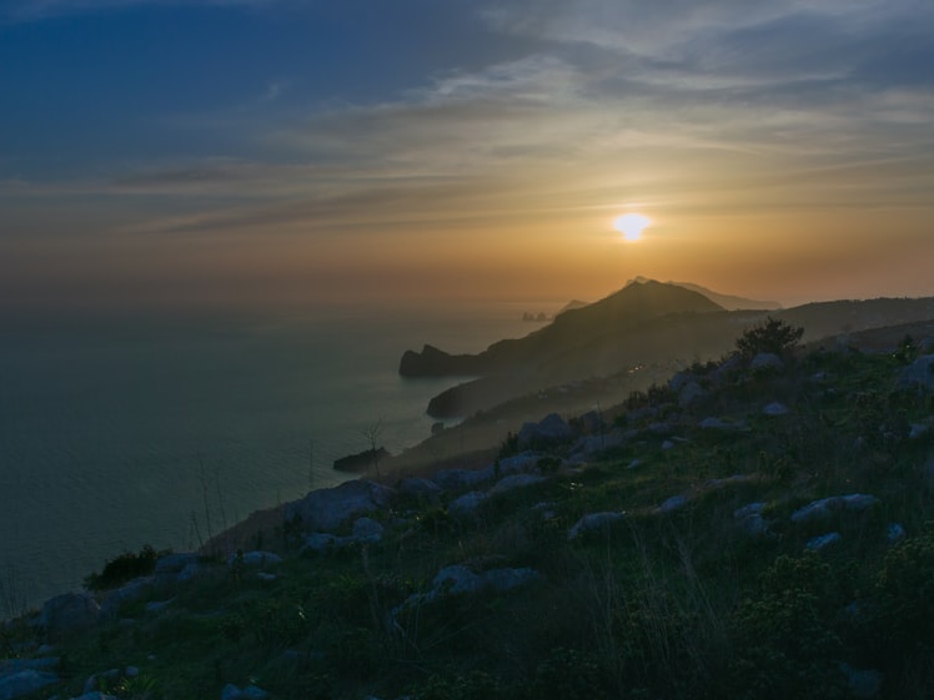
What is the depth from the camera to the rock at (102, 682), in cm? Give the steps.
Opposite edges: (86, 680), (122, 680)
Physical size across the line of sight ~ 29.2 cm
Size in pixels = 122 - 86 = 36 px
Focal length ~ 740 px
Depth = focal length * physical size / size in pixels = 740 * 29.2 / 36 = 600.2 cm
